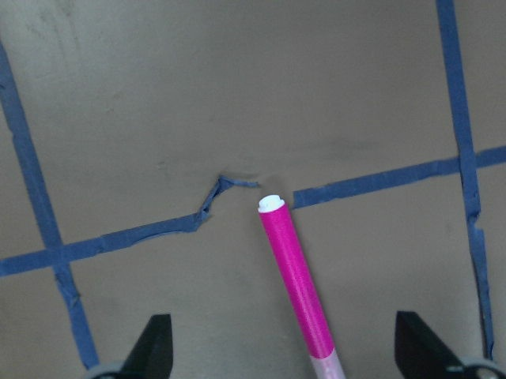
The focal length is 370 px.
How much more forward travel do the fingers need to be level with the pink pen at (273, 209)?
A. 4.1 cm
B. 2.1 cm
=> A.
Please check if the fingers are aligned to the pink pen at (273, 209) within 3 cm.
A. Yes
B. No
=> B.
